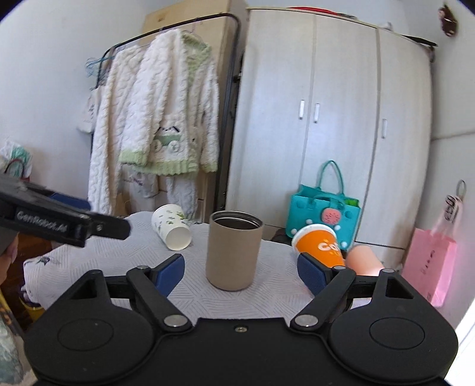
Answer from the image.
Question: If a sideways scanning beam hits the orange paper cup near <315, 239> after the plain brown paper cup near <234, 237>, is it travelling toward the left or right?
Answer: right

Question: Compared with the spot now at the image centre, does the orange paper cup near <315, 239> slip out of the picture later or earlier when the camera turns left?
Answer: earlier

